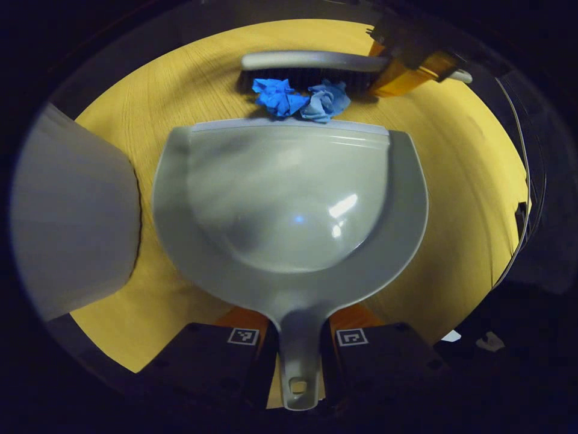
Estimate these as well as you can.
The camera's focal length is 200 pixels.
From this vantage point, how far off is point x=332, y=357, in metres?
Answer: Point x=332, y=357 has a depth from the camera of 0.059 metres.
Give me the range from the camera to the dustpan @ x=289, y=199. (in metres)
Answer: The estimated depth of the dustpan @ x=289, y=199 from the camera is 0.138 metres.
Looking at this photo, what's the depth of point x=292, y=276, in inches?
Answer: Seen from the camera, point x=292, y=276 lies at a depth of 5.2 inches.
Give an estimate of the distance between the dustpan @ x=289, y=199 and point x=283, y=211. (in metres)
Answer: Measured in 3D, the distance from the dustpan @ x=289, y=199 to point x=283, y=211 is 0.011 metres.
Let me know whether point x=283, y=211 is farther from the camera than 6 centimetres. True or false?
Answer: True
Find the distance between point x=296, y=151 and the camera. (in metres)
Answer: The distance from the camera to point x=296, y=151 is 0.134 metres.
